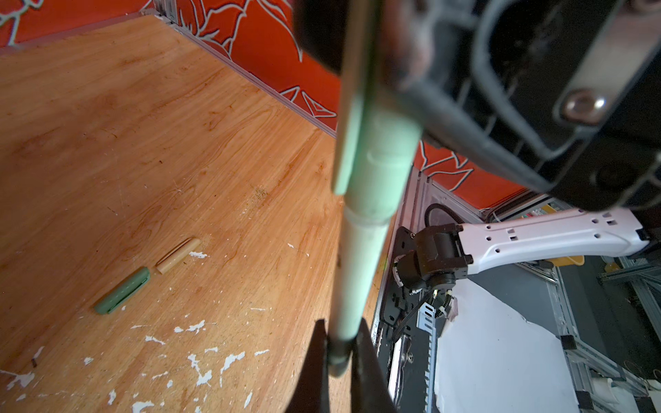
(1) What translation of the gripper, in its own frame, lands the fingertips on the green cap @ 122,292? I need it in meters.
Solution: left by 0.252 meters / down by 0.127 meters / forward by 0.136 meters
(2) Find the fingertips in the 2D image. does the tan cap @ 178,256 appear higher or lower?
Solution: higher
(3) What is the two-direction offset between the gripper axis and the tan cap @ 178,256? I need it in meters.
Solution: left by 0.214 meters / down by 0.119 meters
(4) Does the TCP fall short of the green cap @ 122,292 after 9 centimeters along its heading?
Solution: yep
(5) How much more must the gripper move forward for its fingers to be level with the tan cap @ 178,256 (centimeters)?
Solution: 18.7 centimeters
